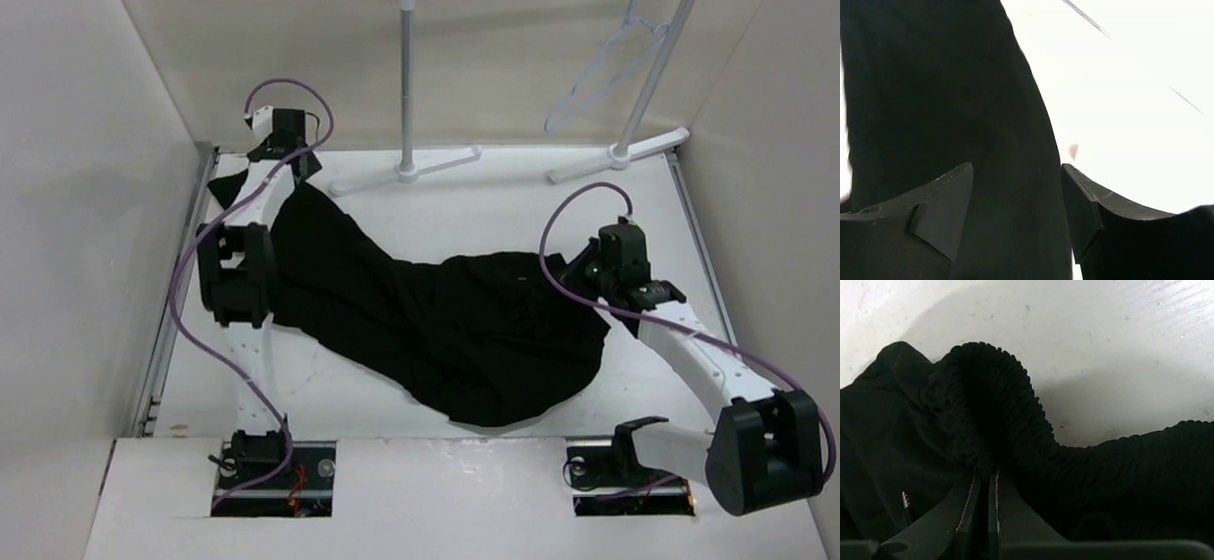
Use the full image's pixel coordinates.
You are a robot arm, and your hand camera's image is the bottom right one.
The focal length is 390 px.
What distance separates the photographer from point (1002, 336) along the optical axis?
25.8 cm

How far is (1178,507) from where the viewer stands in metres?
0.161

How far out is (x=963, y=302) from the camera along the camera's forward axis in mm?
268

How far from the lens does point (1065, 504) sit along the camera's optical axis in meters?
0.156

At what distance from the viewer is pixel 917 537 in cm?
7.8

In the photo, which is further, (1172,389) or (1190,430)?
(1172,389)

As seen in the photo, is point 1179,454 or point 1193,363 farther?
point 1193,363

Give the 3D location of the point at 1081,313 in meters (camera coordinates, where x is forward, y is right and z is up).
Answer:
(0.228, 0.031, 0.062)

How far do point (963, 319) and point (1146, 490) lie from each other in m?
0.176

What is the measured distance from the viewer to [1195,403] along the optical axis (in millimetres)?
207

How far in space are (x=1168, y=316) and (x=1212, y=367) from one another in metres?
0.034

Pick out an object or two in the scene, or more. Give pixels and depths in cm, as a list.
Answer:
- ribbed elastic waistband [980,396]: 15.3 cm

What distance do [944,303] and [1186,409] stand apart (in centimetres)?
17.8

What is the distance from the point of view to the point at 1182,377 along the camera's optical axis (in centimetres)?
20.7

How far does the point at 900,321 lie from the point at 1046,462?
0.683 feet

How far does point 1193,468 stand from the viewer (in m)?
0.162

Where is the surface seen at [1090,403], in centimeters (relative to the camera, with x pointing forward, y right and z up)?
(23.6, 3.8, 1.0)
